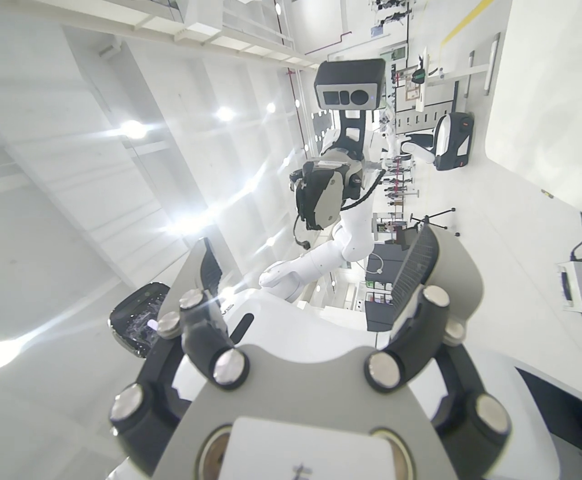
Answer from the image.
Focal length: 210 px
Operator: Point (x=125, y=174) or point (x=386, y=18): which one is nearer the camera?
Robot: Point (x=125, y=174)
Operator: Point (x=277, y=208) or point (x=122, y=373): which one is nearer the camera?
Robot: Point (x=122, y=373)
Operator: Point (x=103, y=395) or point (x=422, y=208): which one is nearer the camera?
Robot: Point (x=103, y=395)
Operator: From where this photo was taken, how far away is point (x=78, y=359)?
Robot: 252 cm
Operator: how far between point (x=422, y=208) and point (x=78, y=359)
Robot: 634 cm
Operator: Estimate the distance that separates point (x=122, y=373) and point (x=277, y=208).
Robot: 451 cm
